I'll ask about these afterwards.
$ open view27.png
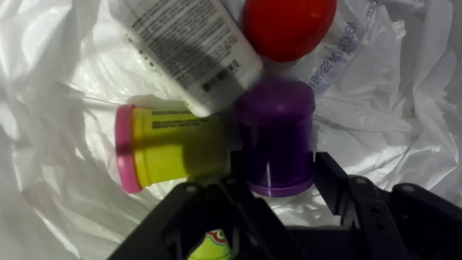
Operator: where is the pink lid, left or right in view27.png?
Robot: left
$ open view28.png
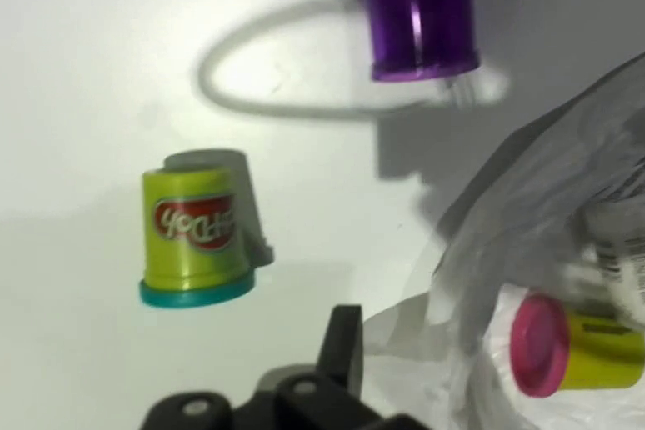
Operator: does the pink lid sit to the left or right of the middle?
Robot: right
